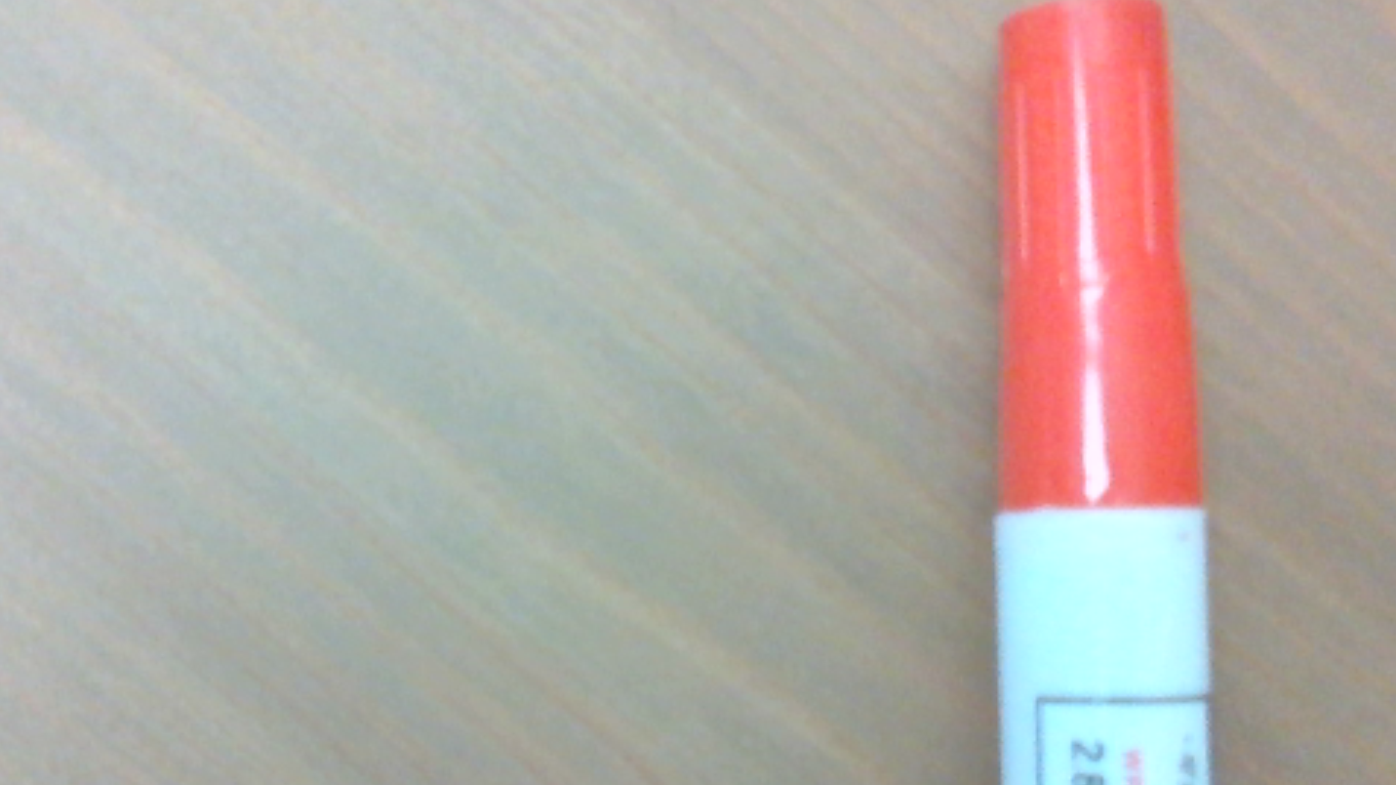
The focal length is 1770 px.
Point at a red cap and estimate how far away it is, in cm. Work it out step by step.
Pixel: (1101, 253)
Opposite edges: (1003, 253), (1181, 252)
Apparent size = sqrt((1181 - 1003)^2 + (253 - 252)^2) = 178 px
Physical size ≈ 1.4 cm
Depth = focal length * physical size / apparent size = 1770 * 1.4 / 178 = 13.9 cm
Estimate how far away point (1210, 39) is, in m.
0.158
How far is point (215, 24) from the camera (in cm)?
15.4
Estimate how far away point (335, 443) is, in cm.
15.5
